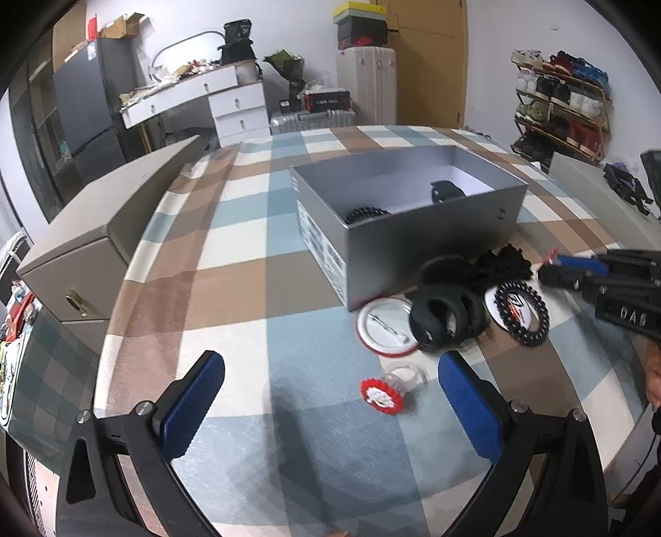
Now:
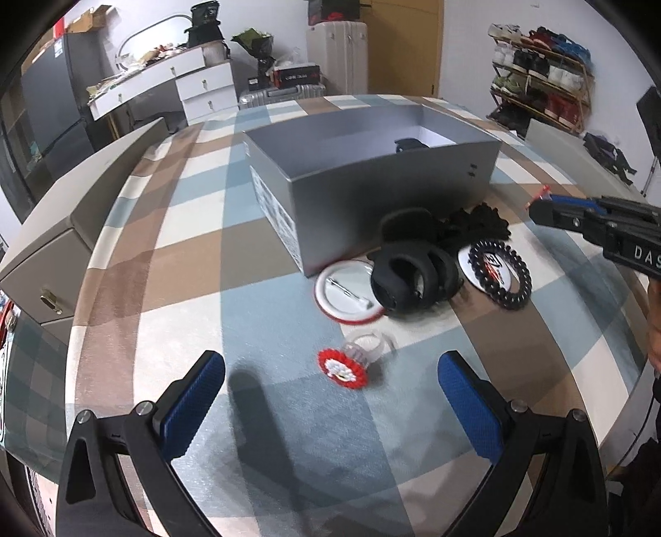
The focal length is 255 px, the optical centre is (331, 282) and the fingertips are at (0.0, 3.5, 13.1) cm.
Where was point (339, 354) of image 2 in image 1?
[382, 383]
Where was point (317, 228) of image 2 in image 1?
[363, 268]
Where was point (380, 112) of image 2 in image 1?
[417, 152]
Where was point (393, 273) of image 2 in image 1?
[430, 313]
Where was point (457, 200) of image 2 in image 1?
[486, 242]
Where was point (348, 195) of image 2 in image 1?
[394, 240]
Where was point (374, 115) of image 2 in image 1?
[412, 154]
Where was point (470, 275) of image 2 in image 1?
[495, 315]
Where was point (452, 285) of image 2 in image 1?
[480, 324]
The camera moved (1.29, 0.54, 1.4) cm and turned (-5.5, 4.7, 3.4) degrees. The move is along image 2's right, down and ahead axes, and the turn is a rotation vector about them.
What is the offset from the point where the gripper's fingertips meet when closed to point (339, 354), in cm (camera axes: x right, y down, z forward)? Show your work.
Same point in image 1: (382, 383)
Lens distortion: too large to triangulate
Depth ~ 9.8 cm
Right of the camera = (x - centre x) * depth / focal length = (339 - 331) * 9.8 / 255 = 0.3 cm
Down from the camera = (y - centre y) * depth / focal length = (354 - 282) * 9.8 / 255 = 2.8 cm
Offset = (right, down, depth) - fingertips = (0.3, 2.8, 9.8) - (0.0, 3.5, 13.1) = (0.3, -0.7, -3.3) cm
Would closing now pinch that exact spot? maybe
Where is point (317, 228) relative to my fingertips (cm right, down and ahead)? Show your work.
Same point in image 1: (363, 268)
Lens distortion: small
With the camera's turn undone = (363, 268) rotated by (5.5, -4.7, -3.4) degrees = (341, 242)
Shift in x = 341 - 317 = 24 px
Pixels from centre = 341 - 331 = 10 px
Depth = (focal length * move right - pixels from centre * move ahead) / shift = (255 * 1.29 - 10 * 1.4) / 24 = (328.95 - 14) / 24 = 314.95 / 24 = 13.1 cm
Right of the camera = (x - centre x) * depth / focal length = (317 - 331) * 13.1 / 255 = -0.7 cm
Down from the camera = (y - centre y) * depth / focal length = (228 - 282) * 13.1 / 255 = -2.8 cm
Offset = (right, down, depth) - fingertips = (-0.7, -2.8, 13.1) - (0.0, 3.5, 13.1) = (-0.7, -6.3, 0.0) cm
Would closing now pinch that exact spot? no
